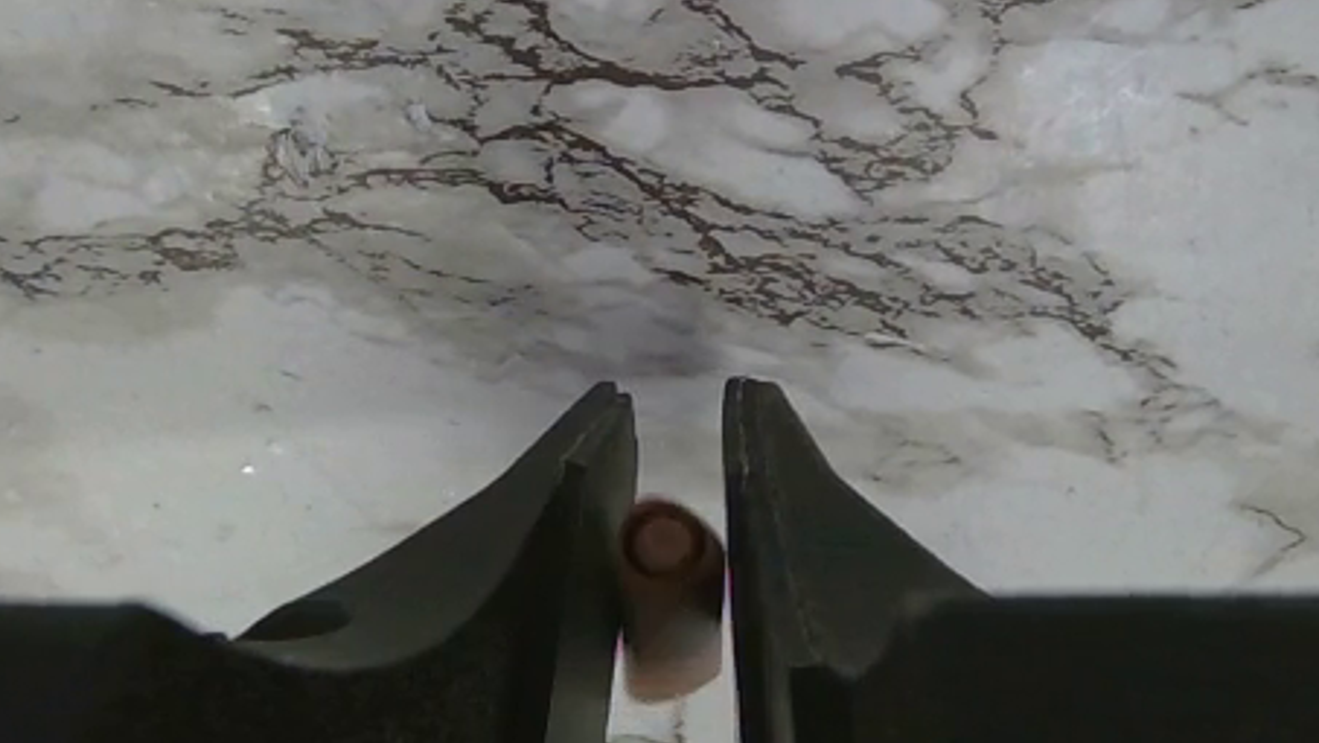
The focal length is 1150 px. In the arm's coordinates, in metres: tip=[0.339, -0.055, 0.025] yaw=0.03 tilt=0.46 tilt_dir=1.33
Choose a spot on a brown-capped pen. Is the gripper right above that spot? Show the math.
Brown-capped pen: pixel (674, 566)
Spot straight below the gripper: (677, 405)
Offset right in the image: about -0.003 m
Offset up in the image: about -0.002 m
Image right, in the arm's axes = (cos(yaw), sin(yaw)) = (cos(0.03), sin(0.03)) = (1.000, 0.030)
Image up, in the arm's axes = (-sin(yaw), cos(yaw)) = (-0.030, 1.000)
Move = offset right * image right + offset up * image up = -0.003 * (1.000, 0.030) + (-0.002) * (-0.030, 1.000) = (-0.003, -0.002) m
Target = tip + move = (0.339, -0.055) + (-0.003, -0.002) = (0.336, -0.057) m
Distance to move = sqrt((-0.003)^2 + (-0.002)^2) = 0.004 m
Lined up (within 0.02 m)? 0.004 < 0.02, so yes
